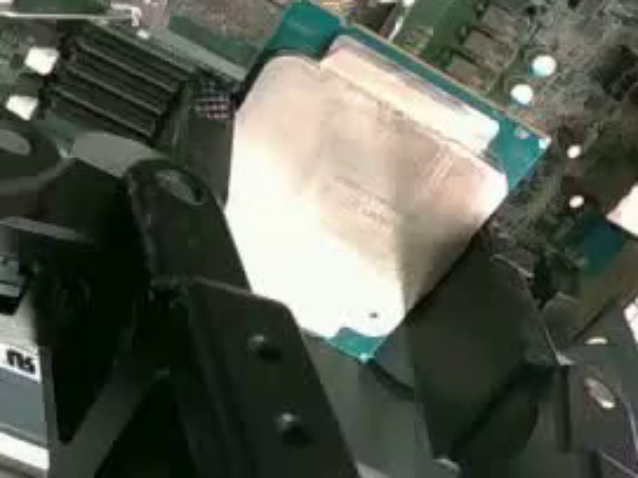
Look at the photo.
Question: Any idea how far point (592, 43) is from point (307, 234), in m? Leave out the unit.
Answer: 0.213

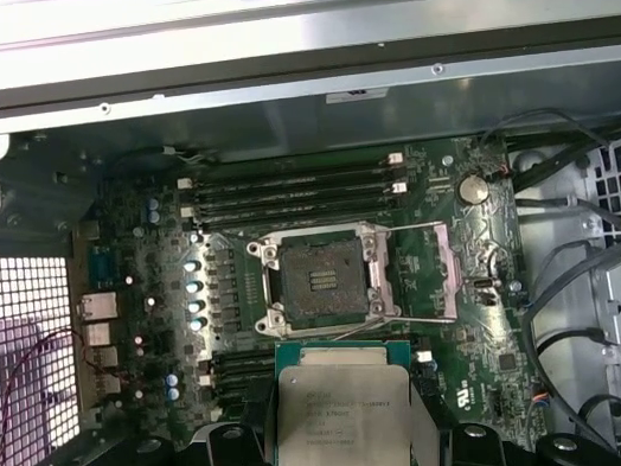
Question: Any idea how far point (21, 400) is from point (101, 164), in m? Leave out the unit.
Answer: 0.140

